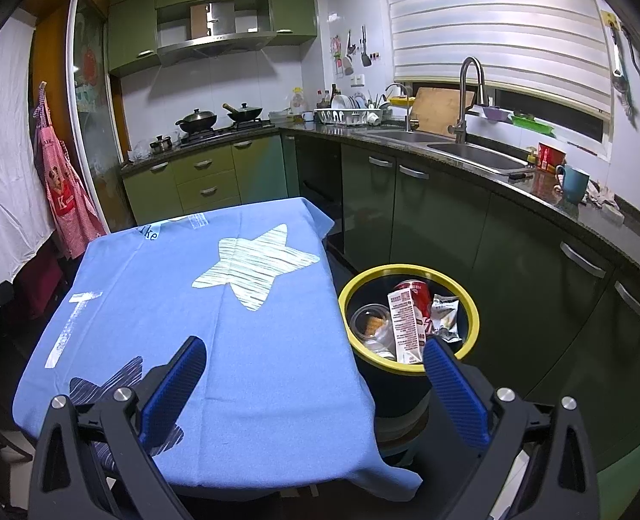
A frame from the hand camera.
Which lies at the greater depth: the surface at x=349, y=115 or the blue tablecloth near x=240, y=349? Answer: the surface at x=349, y=115
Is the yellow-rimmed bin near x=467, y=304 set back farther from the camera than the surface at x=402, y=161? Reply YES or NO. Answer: NO
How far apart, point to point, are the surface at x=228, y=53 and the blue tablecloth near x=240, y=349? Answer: 98.8 inches
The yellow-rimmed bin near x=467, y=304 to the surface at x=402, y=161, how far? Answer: 25.5 inches
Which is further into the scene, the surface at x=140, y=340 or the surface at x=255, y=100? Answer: the surface at x=255, y=100
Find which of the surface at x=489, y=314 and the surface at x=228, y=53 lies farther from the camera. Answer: the surface at x=228, y=53
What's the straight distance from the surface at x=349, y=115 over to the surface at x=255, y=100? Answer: 45.5 inches
